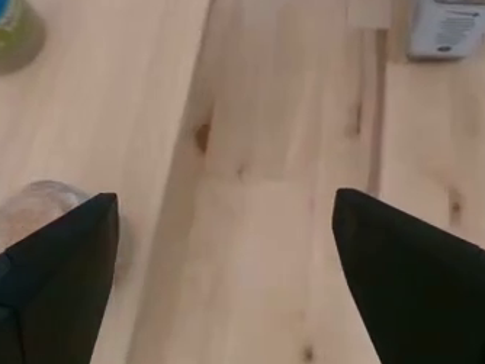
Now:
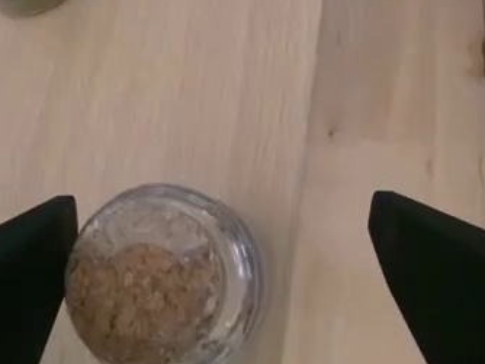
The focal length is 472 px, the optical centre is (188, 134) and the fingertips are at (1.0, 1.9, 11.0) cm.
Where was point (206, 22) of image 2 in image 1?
[118, 86]
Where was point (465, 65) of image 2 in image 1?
[343, 125]
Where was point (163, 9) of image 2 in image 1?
[91, 74]
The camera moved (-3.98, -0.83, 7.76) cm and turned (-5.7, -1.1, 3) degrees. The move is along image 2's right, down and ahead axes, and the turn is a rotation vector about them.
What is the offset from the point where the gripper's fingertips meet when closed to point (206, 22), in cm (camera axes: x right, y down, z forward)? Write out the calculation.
Match in image 1: (118, 86)
Lens distortion: small
Corrected for the turn = (118, 86) rotated by (5.7, 1.1, -3) degrees = (123, 42)
Shift in x = 123 − 206 = -83 px
Pixels from centre = 123 − 188 = -65 px
Depth = (focal length × move right − pixels from centre × move ahead) ÷ shift = (472 × (-3.98) − (-65) × 7.76) ÷ (-83) = (-1878.56 − (-504.4)) ÷ (-83) = -1374.16 ÷ (-83) = 16.6 cm
Right of the camera = (x − centre x) × depth ÷ focal length = (206 − 188) × 16.6 ÷ 472 = 0.6 cm
Down from the camera = (y − centre y) × depth ÷ focal length = (22 − 134) × 16.6 ÷ 472 = -3.9 cm
Offset = (right, down, depth) − fingertips = (0.6, -3.9, 16.6) − (1.0, 1.9, 11.0) = (-0.4, -5.8, 5.6) cm
Between the fingers? no
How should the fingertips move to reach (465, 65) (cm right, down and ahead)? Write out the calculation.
Match in image 1: (343, 125)
Lens distortion: small
Corrected for the turn = (343, 125) rotated by (5.7, 1.1, -3) degrees = (352, 69)
Shift in x = 352 − 465 = -113 px
Pixels from centre = 352 − 188 = 164 px
Depth = (focal length × move right − pixels from centre × move ahead) ÷ shift = (472 × (-3.98) − 164 × 7.76) ÷ (-113) = (-1878.56 − 1272.64) ÷ (-113) = -3151.2 ÷ (-113) = 27.9 cm
Right of the camera ≈ 16.6 cm
Down from the camera ≈ -4.1 cm
Offset = (right, down, depth) − fingertips = (16.6, -4.1, 27.9) − (1.0, 1.9, 11.0) = (15.6, -6.0, 16.9) cm
Between the fingers? no
